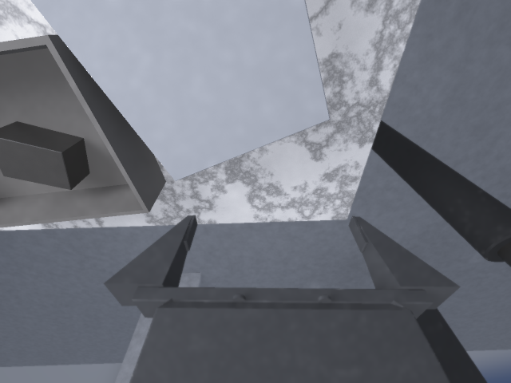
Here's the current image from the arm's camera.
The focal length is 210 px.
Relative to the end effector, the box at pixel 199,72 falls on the left.
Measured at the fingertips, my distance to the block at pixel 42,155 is twenty-six centimetres.
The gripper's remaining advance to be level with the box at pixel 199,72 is nine centimetres.
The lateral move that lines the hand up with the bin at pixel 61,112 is twenty-two centimetres left.
